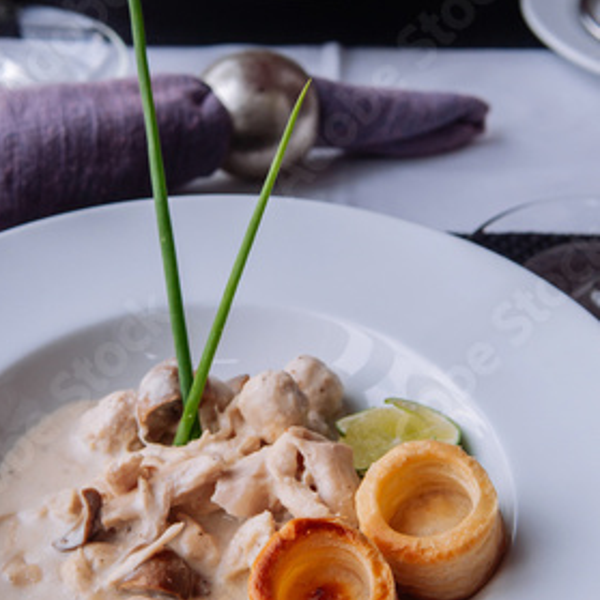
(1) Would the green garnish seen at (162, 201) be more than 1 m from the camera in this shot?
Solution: no
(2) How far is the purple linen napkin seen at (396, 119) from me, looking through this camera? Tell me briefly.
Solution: About 0.808 m from the camera.
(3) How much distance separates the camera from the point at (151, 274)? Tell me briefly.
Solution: About 0.703 m from the camera.
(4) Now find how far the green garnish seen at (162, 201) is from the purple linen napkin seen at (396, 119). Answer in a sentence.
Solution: It's about 0.207 m.
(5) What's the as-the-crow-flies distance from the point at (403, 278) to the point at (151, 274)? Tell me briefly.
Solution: Close to 0.092 m.
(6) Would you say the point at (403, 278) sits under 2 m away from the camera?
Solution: yes
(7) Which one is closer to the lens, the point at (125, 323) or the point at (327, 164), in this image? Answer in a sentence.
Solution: I'd say the point at (125, 323).
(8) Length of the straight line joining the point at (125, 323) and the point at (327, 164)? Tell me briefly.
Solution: Around 0.161 m, point to point.
